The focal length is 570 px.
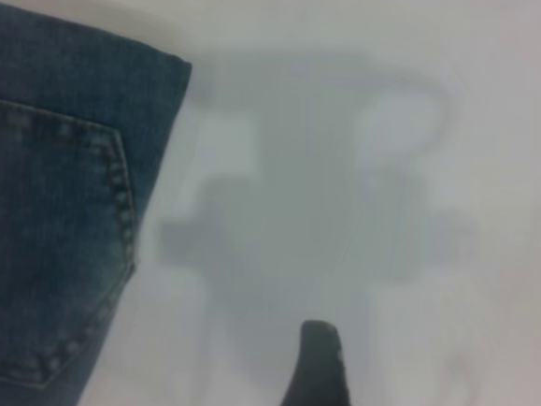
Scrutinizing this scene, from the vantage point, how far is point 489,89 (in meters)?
0.290

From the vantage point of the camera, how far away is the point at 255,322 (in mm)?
286

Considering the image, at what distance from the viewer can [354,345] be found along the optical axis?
29.8 cm

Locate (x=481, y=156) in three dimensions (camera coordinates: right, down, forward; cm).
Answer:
(10.8, -2.4, 29.7)

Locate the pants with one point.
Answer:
(46, 211)

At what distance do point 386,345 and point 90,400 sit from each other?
0.499ft

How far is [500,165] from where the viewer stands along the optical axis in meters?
0.300

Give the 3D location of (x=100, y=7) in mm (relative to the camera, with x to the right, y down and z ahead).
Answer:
(-75, -86, 253)

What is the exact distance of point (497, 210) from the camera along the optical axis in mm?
302

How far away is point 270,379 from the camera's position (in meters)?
0.291

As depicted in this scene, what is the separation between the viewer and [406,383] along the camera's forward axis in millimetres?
307

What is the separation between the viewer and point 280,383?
29.3 cm
